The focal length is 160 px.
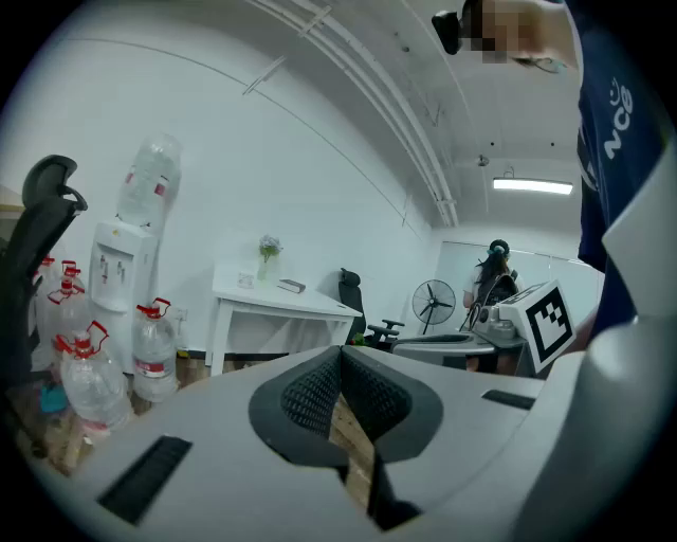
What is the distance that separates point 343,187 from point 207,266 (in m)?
1.427

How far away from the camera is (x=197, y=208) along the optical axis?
828 mm

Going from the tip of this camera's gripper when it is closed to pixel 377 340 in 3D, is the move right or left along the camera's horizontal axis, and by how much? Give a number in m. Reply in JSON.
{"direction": "right", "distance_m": 0.308}

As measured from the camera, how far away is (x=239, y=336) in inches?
46.41

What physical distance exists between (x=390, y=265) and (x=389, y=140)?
6.279ft

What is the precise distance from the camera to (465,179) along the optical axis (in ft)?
8.233

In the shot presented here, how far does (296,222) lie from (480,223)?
359.0 centimetres

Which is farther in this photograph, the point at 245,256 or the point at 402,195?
the point at 402,195

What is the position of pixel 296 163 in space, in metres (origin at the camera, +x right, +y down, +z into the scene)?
(-0.372, -0.927, 1.210)

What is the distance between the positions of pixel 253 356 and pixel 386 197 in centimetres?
245.5

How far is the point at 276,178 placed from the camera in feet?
3.727

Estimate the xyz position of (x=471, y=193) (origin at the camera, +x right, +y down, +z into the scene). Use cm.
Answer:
(297.5, -174.6, 280.1)

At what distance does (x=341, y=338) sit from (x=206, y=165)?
1.580m

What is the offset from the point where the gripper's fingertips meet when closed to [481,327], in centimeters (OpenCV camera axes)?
(16.3, 1.6, 3.8)

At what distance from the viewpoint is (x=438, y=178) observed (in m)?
2.012

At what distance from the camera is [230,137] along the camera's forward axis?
0.831 m

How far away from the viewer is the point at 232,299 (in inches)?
22.47

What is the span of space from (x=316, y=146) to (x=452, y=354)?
174.3 centimetres

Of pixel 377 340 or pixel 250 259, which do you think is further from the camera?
pixel 377 340

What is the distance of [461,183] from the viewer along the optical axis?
266.5 centimetres

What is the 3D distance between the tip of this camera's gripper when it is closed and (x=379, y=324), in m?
2.586

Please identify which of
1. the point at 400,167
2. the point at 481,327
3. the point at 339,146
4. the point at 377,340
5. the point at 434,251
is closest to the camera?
the point at 481,327

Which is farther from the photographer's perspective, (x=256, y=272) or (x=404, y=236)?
(x=404, y=236)

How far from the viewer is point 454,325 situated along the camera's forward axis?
8.278 ft

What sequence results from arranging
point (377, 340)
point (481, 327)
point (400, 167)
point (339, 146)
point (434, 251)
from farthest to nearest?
point (434, 251) → point (400, 167) → point (339, 146) → point (377, 340) → point (481, 327)

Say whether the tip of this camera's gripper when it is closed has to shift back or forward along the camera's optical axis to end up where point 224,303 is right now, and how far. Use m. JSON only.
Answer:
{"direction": "forward", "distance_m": 0.455}

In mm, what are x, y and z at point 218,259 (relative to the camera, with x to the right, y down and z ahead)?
(-870, -74, 985)
